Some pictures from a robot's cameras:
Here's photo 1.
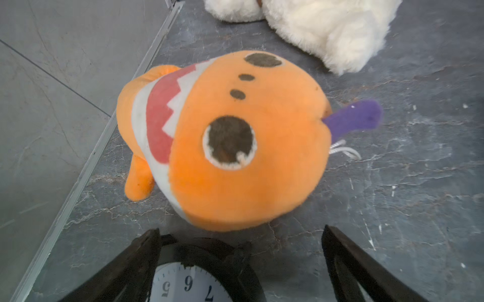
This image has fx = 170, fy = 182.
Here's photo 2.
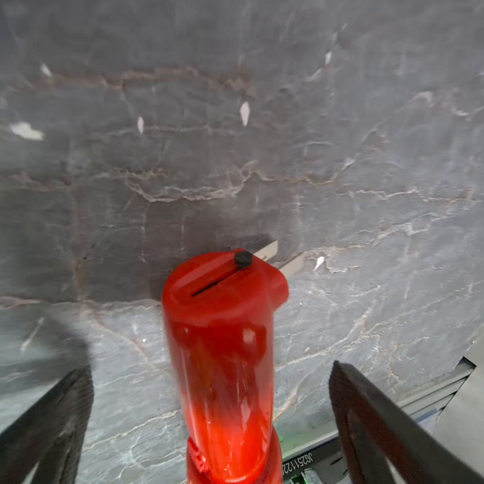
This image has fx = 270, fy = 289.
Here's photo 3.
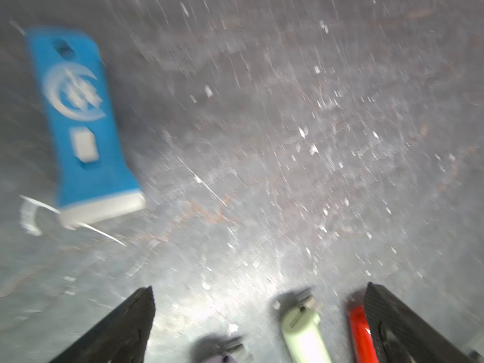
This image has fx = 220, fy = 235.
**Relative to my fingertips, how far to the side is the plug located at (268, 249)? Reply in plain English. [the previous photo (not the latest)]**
The arm's lateral step to align the jaws with the plug located at (268, 249) is 0.023 meters to the right.

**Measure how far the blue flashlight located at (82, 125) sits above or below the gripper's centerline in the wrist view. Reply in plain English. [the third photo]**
In the wrist camera image, the vertical offset of the blue flashlight located at (82, 125) from the gripper's pointing line is 0.053 meters up.

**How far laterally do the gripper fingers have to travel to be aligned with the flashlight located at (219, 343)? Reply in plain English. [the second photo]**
The arm's lateral step to align the jaws with the flashlight located at (219, 343) is 0.002 meters to the right.

